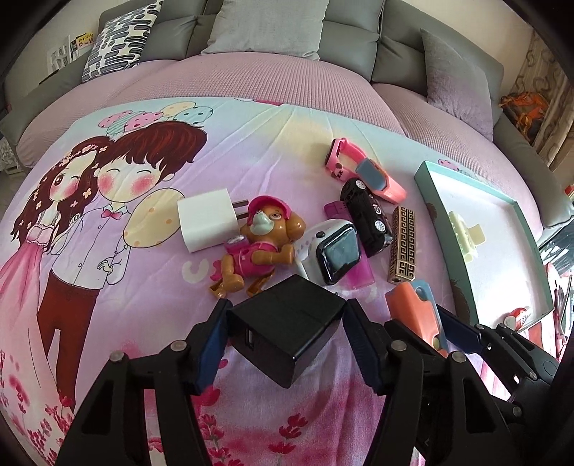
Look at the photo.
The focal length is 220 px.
What's the camera depth reading for the spot at [260, 230], in cm? Answer: 14.4 centimeters.
Please tell me the depth of the spot at [305, 389] as seen from the camera. Give it in cm. Answer: 12.2 centimeters.
Tell me by how much the spot at [399, 148] is farther from the camera than the spot at [223, 202]. Give it in cm. Answer: 12.6 centimeters.
Which one is closer to the lens, the spot at [382, 382] or the spot at [453, 176], in this image? Answer: The spot at [382, 382].
